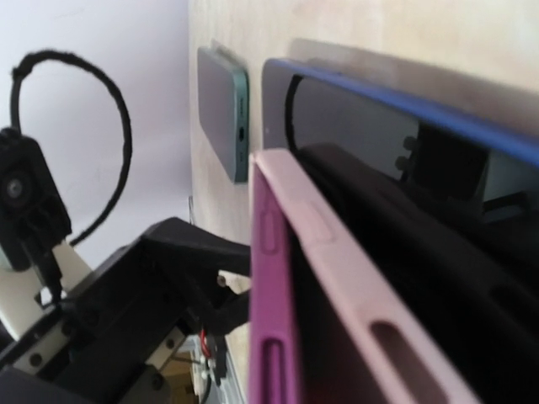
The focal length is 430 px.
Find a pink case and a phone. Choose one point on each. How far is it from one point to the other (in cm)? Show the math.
Pink case: at (413, 374), depth ~ 5.4 cm
Phone: at (223, 83), depth ~ 25.7 cm
Difference in the image plane ~ 10.6 cm
Depth difference = 25.7 - 5.4 = 20.3 cm
Total distance = sqrt(difference in the image plane**2 + depth difference**2) = sqrt(10.6**2 + 20.3**2) = 22.9 cm
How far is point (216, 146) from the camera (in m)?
0.31
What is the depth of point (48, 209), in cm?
16.6
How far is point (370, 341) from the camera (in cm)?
6.0
